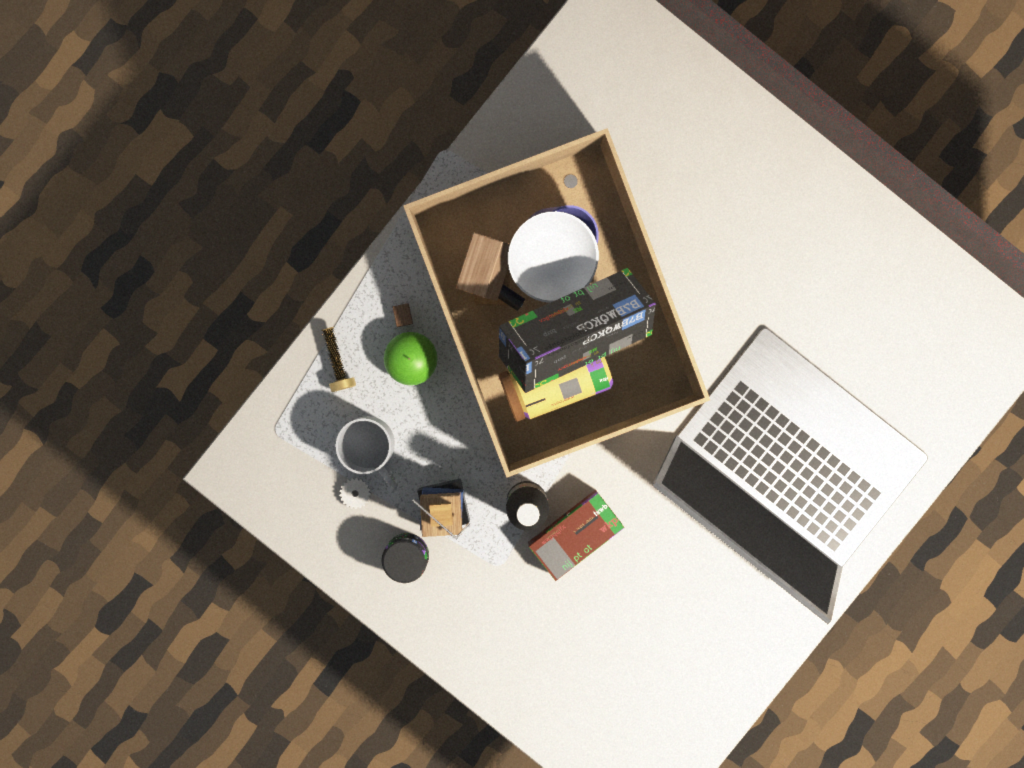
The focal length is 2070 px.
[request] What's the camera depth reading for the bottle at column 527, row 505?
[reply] Around 2.79 m.
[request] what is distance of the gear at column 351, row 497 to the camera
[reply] Around 3.01 m.
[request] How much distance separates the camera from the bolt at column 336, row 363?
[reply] Around 2.99 m.
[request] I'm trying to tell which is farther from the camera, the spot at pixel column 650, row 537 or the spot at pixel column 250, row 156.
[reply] The spot at pixel column 250, row 156.
